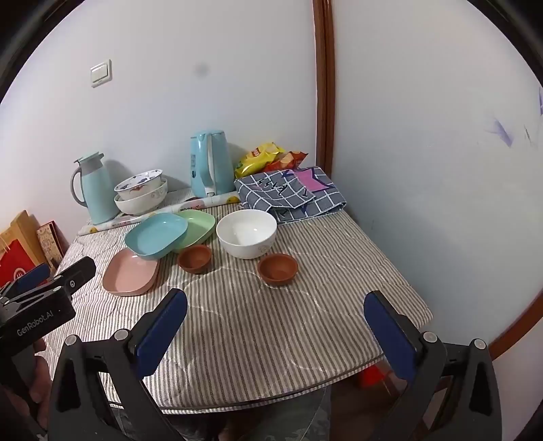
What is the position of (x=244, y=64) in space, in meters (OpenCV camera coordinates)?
(-0.107, -0.567, 0.537)

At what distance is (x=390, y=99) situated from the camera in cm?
40.2

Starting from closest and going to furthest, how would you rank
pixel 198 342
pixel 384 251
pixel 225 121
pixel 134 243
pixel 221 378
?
pixel 221 378
pixel 198 342
pixel 134 243
pixel 384 251
pixel 225 121

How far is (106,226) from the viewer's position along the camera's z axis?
50.6 cm

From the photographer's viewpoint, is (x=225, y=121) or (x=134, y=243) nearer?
(x=134, y=243)

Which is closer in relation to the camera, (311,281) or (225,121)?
(311,281)

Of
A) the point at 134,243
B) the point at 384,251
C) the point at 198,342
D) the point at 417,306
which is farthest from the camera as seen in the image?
the point at 384,251

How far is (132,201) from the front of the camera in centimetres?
49.5

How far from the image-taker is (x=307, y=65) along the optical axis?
0.585m

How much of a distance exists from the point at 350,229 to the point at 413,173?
220mm

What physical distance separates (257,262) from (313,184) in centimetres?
29.2

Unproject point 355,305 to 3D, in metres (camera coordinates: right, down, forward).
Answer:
(0.137, 0.127, 0.327)

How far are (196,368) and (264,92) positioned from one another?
0.786m

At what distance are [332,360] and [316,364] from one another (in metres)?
0.025

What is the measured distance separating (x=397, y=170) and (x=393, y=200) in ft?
0.286

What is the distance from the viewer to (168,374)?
224mm

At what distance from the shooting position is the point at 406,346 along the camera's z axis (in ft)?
0.204

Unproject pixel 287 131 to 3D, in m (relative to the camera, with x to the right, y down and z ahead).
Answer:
(0.046, -0.376, 0.725)

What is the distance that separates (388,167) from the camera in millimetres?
500

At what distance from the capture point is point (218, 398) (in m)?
0.206

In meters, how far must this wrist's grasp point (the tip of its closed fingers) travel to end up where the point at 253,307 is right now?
0.223

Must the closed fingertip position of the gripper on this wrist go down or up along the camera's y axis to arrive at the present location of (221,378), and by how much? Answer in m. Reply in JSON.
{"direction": "down", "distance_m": 0.167}

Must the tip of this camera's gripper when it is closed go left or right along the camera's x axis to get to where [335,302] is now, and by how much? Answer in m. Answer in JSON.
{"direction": "right", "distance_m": 0.101}

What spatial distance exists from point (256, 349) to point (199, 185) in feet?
1.621

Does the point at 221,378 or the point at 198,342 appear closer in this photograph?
the point at 221,378

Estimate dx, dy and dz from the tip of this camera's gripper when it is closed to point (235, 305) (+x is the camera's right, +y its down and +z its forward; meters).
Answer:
(-0.070, 0.088, 0.203)

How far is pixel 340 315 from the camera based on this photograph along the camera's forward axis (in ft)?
1.030
